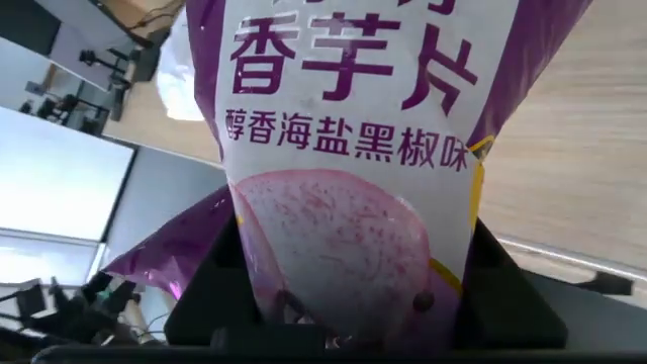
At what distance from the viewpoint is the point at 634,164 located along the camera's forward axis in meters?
0.194

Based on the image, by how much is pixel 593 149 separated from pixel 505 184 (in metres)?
0.054

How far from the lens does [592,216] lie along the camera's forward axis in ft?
0.655

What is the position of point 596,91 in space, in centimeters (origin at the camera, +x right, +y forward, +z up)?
(17.9, 21.3, 6.0)

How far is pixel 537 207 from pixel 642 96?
8.8cm

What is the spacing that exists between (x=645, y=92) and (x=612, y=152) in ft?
0.130

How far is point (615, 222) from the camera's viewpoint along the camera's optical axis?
0.632ft

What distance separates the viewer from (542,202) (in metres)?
0.218

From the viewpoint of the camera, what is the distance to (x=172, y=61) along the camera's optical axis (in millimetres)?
465

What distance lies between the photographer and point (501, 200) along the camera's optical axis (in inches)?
9.19

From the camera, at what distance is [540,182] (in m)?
0.221

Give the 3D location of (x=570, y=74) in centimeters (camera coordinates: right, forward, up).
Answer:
(17.1, 22.5, 7.5)

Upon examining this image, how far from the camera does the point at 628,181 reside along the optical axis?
0.193 m

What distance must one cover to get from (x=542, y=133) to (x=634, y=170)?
2.10 inches

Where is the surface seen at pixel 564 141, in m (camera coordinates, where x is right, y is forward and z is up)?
(0.161, 0.218, 0.028)

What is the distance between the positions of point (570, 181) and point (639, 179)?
3.2 centimetres

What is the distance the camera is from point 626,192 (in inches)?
7.59

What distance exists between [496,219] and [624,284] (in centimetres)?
7.4
